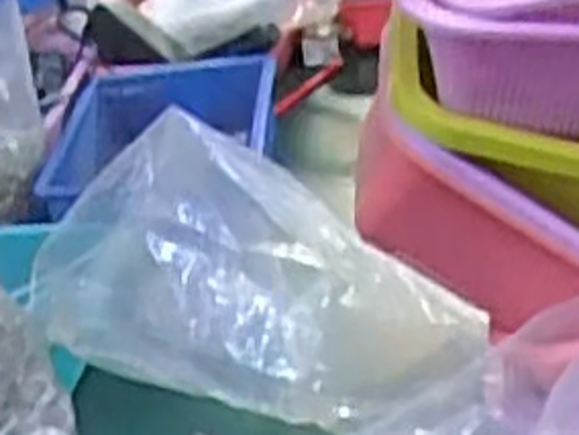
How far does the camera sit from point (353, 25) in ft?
4.703

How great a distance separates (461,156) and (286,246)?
32.5 cm

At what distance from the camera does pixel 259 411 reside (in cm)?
86.2

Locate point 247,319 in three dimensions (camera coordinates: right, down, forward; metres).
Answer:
(-0.028, 0.069, 0.859)

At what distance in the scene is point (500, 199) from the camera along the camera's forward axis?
65.0 centimetres

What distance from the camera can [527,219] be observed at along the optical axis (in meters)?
0.653

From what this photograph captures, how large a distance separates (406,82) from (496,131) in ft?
0.163

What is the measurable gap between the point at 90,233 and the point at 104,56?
1.730 feet

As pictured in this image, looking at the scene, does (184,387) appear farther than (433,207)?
Yes

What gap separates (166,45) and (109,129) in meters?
0.146

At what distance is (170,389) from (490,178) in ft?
1.040

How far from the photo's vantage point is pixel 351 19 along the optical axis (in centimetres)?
142.7

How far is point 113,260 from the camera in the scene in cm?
91.0

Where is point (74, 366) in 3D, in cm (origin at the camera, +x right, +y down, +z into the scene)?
(-15.0, 10.4, 87.3)

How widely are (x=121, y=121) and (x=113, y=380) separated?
50.7 centimetres

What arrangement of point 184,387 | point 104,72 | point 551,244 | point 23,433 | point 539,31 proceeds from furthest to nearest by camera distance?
point 104,72
point 184,387
point 23,433
point 551,244
point 539,31

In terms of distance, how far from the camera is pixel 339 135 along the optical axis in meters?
1.340

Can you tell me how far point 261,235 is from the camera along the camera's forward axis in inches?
36.60

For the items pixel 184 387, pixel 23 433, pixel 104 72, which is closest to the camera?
pixel 23 433

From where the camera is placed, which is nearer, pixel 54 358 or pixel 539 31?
pixel 539 31

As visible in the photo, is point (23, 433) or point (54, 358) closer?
point (23, 433)

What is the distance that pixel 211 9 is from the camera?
4.563 feet

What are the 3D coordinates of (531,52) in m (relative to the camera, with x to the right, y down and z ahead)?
(0.108, -0.074, 0.584)
